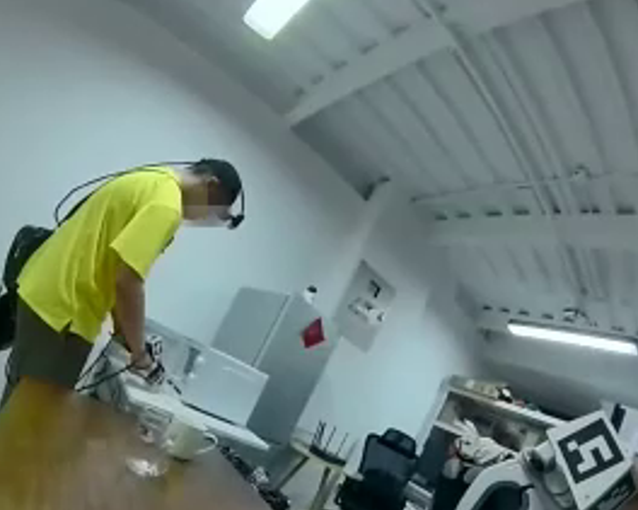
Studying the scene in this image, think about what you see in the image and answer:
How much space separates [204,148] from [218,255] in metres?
0.72

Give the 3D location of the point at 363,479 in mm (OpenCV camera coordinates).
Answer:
(403, 1759, 2531)

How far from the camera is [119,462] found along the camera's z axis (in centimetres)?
53.2

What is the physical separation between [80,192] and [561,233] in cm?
306.5

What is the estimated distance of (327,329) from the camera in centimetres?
225.6

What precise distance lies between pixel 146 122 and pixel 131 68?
1.259ft

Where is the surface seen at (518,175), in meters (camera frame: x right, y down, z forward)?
(1.359, -0.609, 2.523)

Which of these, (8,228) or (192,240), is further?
(192,240)

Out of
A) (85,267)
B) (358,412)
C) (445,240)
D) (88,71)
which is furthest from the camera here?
(445,240)

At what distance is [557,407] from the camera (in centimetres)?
409.6

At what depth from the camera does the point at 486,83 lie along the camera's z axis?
6.316 feet

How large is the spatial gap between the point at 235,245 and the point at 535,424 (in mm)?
3311

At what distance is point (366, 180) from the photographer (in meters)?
3.33

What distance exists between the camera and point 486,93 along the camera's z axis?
5.976 ft

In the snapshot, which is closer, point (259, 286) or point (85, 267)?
point (85, 267)

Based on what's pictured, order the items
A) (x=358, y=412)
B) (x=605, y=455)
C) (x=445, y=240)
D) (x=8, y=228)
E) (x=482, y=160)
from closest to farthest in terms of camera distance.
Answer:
(x=605, y=455)
(x=8, y=228)
(x=482, y=160)
(x=358, y=412)
(x=445, y=240)

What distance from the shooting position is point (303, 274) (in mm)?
2808

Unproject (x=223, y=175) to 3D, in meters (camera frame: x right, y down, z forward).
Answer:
(-0.339, -0.300, 1.364)

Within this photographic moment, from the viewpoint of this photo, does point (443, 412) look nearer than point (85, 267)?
No

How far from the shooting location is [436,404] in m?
3.66

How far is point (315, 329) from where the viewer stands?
219.2cm

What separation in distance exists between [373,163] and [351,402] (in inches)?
78.74

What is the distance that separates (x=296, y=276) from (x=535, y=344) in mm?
3072
